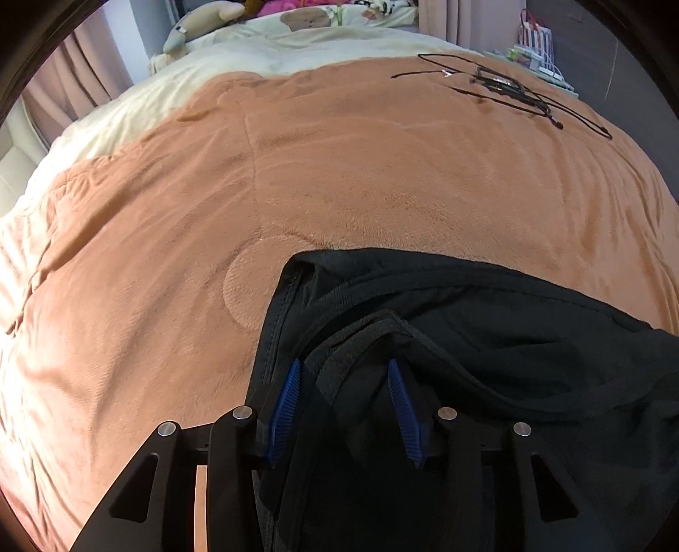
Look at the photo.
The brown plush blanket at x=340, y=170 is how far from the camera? About 15.2 cm
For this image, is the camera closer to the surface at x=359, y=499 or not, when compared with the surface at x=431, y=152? Yep
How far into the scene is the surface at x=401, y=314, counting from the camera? About 10.6 cm
